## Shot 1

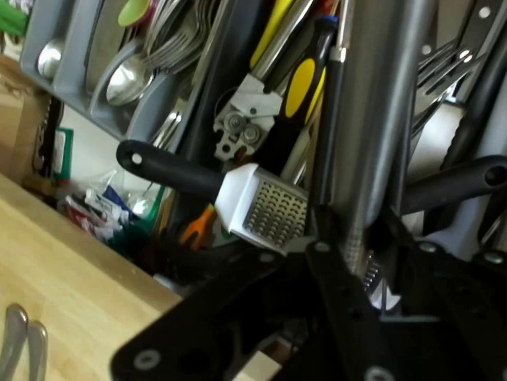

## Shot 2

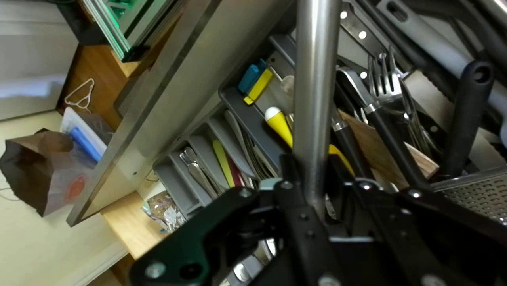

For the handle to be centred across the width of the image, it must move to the left.
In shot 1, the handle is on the left.
